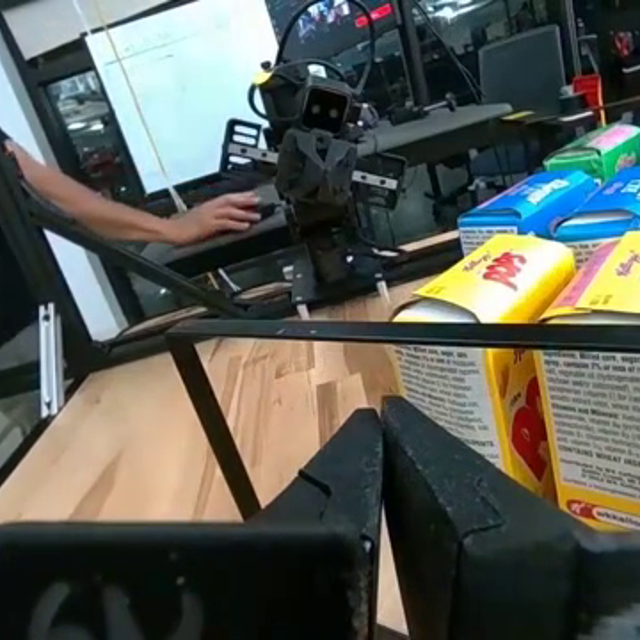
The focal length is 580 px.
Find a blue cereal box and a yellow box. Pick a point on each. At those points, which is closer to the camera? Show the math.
Blue cereal box: pixel (541, 198), depth ~ 29.7 cm
Yellow box: pixel (637, 408), depth ~ 15.1 cm
Comparison: 15.1 < 29.7
Closer to the camera: yellow box
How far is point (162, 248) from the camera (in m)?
1.193
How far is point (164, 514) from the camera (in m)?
0.434
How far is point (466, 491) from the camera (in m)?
0.067
